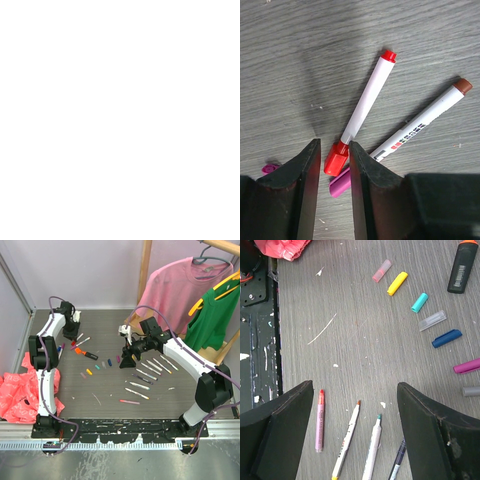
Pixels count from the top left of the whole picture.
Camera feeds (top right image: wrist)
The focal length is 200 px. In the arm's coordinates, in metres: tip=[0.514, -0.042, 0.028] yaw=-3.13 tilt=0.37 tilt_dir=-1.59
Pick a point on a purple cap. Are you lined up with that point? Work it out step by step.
Purple cap: pixel (341, 184)
Where the gripper would land: (334, 137)
Offset right in the picture: about 0.006 m
Offset up in the picture: about -0.045 m
Picture right, in the arm's axes = (cos(yaw), sin(yaw)) = (cos(-3.13), sin(-3.13)) = (-1.000, -0.012)
Picture up, in the arm's axes = (-sin(yaw), cos(yaw)) = (0.012, -1.000)
Move = offset right * picture right + offset up * picture up = 0.006 * (-1.000, -0.012) + (-0.045) * (0.012, -1.000) = (-0.007, 0.045) m
Target = tip + move = (0.514, -0.042) + (-0.007, 0.045) = (0.507, 0.003) m
Length of the move = sqrt((-0.007)^2 + 0.045^2) = 0.046 m
Lined up (within 0.02 m)? 0.046 >= 0.02, so no
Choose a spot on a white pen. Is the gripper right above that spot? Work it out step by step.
White pen: pixel (367, 105)
Where the gripper would land: (334, 137)
Offset right in the picture: about 0.022 m
Offset up in the picture: about 0.032 m
Picture right, in the arm's axes = (cos(yaw), sin(yaw)) = (cos(-3.13), sin(-3.13)) = (-1.000, -0.012)
Picture up, in the arm's axes = (-sin(yaw), cos(yaw)) = (0.012, -1.000)
Move = offset right * picture right + offset up * picture up = 0.022 * (-1.000, -0.012) + 0.032 * (0.012, -1.000) = (-0.022, -0.032) m
Target = tip + move = (0.514, -0.042) + (-0.022, -0.032) = (0.492, -0.074) m
Length of the move = sqrt((-0.022)^2 + (-0.032)^2) = 0.039 m
Lined up (within 0.02 m)? 0.039 >= 0.02, so no
